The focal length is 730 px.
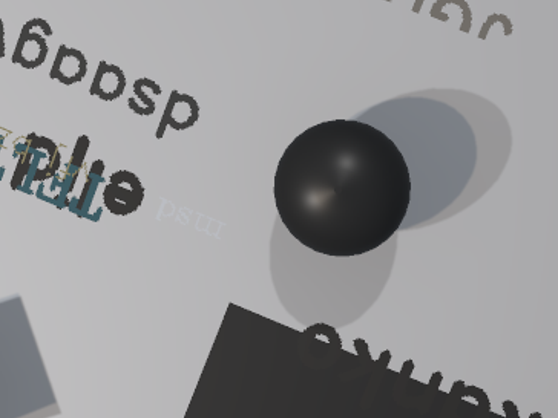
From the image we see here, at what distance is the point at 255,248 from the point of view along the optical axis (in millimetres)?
285

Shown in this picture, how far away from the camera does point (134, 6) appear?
0.29 meters

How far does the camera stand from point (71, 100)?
293mm

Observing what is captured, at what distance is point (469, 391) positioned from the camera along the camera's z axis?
276 millimetres

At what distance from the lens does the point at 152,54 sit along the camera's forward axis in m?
0.29

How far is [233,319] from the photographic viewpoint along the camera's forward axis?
0.945 ft

